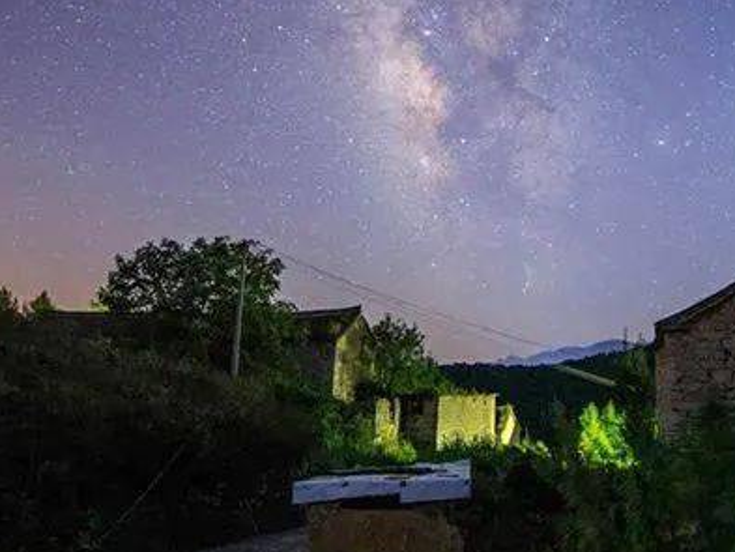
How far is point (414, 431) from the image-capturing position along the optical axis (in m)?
31.5

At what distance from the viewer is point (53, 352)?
15936mm

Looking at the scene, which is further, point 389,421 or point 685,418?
point 389,421

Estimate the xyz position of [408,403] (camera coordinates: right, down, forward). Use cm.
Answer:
(192, 507, 3218)

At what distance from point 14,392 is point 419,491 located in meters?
6.39

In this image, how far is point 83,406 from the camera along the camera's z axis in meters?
13.6

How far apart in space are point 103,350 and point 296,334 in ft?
39.5

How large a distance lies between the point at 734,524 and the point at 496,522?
8113mm

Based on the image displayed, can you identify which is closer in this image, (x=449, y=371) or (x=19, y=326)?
(x=19, y=326)

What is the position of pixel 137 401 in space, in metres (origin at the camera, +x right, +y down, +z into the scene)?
(-4.06, 2.20, 15.43)

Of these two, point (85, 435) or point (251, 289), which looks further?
point (251, 289)

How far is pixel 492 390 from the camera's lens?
157 feet

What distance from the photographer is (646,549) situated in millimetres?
6403

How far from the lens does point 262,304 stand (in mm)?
28107

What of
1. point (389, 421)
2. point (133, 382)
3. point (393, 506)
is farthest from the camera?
point (389, 421)

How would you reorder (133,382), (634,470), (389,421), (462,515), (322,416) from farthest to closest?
(389,421) > (322,416) > (133,382) > (462,515) > (634,470)

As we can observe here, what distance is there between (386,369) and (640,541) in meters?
29.5

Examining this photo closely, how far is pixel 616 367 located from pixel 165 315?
2058 cm

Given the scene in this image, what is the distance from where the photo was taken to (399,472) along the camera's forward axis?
11.8 meters

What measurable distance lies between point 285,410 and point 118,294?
437 inches

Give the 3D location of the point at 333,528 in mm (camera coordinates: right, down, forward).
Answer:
(-334, 3298, 10933)

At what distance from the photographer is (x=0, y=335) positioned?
15.6m

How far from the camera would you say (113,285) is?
28455 mm
